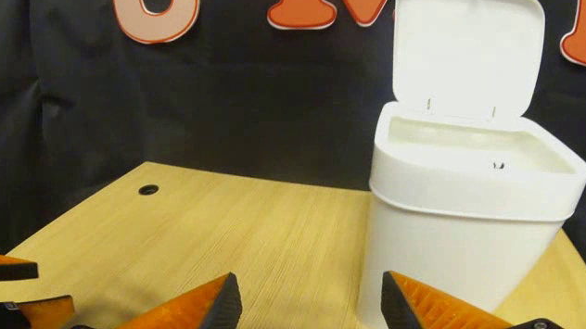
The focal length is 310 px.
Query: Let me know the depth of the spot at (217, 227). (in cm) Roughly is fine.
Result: 48
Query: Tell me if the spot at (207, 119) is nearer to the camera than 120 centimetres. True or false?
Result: true
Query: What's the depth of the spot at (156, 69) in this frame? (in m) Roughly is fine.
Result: 0.53
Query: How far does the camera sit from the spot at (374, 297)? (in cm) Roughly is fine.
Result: 28
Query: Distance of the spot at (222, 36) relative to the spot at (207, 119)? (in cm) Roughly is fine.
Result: 19
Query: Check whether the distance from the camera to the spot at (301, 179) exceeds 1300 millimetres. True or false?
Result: false
